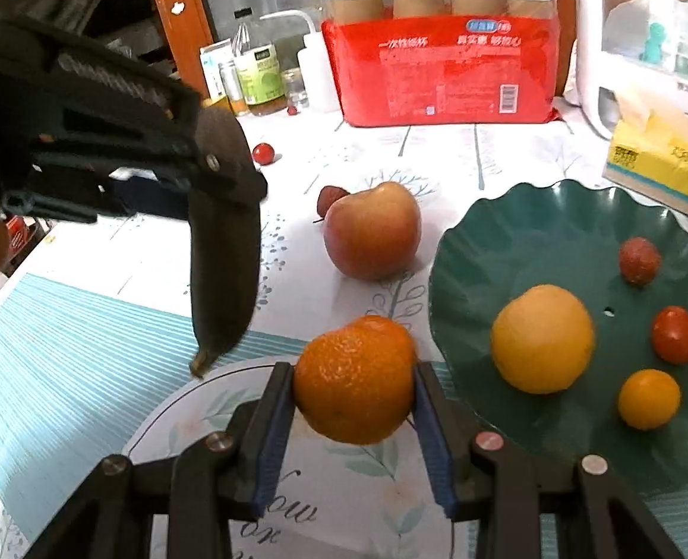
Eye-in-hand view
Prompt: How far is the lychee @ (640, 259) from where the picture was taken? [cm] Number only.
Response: 17.6

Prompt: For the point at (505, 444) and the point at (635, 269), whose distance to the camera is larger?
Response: point at (635, 269)

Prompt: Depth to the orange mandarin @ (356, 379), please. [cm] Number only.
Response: 10.5

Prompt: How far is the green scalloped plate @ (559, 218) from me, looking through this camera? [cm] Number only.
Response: 24.5

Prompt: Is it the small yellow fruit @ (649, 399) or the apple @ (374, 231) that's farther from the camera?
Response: apple

